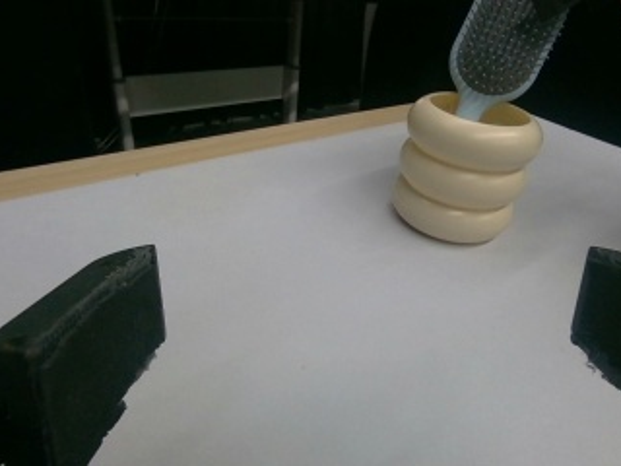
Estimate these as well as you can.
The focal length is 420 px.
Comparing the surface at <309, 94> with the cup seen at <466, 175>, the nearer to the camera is the cup seen at <466, 175>.
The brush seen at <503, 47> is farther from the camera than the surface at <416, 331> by 4.9 cm.
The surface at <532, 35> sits 30.0 cm from the camera.
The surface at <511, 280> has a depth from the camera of 31.0 cm.
